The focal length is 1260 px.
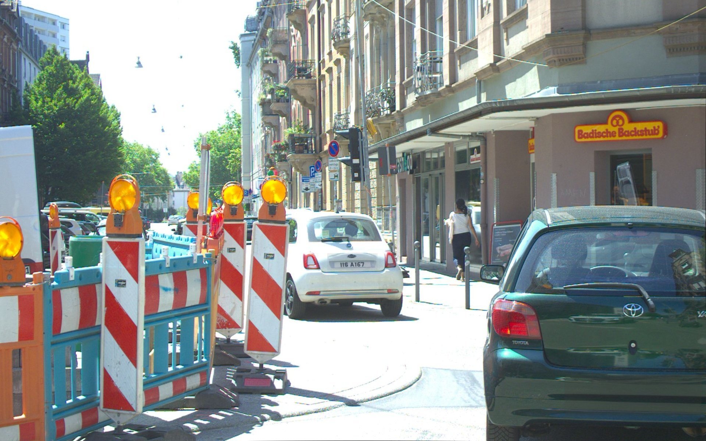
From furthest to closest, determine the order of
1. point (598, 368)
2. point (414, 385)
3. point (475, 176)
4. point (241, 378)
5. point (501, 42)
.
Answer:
1. point (475, 176)
2. point (501, 42)
3. point (414, 385)
4. point (241, 378)
5. point (598, 368)

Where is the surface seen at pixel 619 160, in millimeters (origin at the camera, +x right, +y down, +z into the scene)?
(4349, -893, 20362)

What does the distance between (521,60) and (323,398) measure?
53.3 ft

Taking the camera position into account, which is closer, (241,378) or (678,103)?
(241,378)

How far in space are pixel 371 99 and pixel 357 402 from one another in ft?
134

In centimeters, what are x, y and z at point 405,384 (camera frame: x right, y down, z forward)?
(45, 137, 1030)

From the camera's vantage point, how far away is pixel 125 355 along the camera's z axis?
773 centimetres

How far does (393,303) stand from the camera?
58.1 feet

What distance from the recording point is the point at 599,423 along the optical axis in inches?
260

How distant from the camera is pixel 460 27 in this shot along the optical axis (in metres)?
32.0

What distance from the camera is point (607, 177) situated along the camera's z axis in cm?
2056

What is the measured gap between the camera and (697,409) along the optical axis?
6557 millimetres

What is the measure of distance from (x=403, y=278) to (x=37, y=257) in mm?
4798

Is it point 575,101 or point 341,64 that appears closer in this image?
point 575,101

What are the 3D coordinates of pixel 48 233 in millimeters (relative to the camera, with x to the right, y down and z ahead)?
(-3861, 225, 16090)

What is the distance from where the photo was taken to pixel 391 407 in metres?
9.40

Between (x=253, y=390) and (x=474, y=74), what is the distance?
20735 millimetres

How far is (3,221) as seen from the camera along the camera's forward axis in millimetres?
16101

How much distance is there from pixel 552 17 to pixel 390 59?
69.5ft

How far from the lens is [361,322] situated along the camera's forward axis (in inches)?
667

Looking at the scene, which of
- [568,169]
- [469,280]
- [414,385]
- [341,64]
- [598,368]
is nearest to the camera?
[598,368]

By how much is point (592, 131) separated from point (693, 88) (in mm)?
1828
